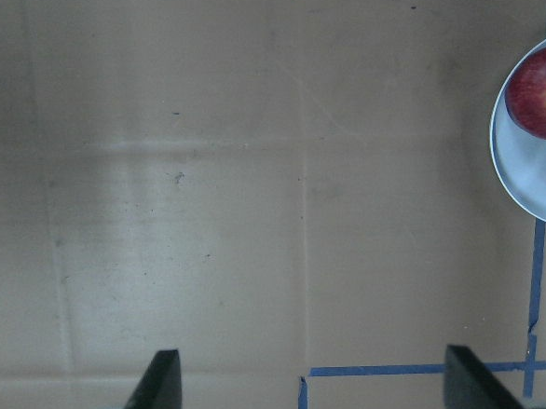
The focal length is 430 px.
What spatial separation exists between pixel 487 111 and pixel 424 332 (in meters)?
0.225

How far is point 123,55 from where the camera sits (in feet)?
1.299

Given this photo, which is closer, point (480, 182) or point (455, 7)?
point (455, 7)

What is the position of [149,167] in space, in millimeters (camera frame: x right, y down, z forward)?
(-117, -35, 413)

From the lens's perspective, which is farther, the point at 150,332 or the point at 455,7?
the point at 150,332

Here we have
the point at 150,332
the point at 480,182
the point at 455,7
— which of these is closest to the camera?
the point at 455,7

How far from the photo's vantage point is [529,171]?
0.404m

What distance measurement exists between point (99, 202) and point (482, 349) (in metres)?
0.411

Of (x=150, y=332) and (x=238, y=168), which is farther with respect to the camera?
(x=150, y=332)

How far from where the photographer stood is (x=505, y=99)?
1.221 ft

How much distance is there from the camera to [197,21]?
39.1cm

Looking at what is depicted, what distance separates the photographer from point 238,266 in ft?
1.406

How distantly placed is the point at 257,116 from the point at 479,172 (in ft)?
0.713

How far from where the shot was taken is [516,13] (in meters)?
0.386

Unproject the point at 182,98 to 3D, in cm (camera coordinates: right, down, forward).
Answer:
(-8.4, -9.9, 40.2)

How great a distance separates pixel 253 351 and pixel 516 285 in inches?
10.72

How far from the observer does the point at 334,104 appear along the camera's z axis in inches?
15.81

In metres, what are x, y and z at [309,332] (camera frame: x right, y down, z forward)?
(0.037, 0.130, 0.440)

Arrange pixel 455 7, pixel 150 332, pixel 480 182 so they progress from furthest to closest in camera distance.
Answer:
pixel 150 332, pixel 480 182, pixel 455 7

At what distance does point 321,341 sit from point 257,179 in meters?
0.178

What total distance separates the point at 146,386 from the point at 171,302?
324mm

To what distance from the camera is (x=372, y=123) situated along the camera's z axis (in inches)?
15.91

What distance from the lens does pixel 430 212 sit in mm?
418
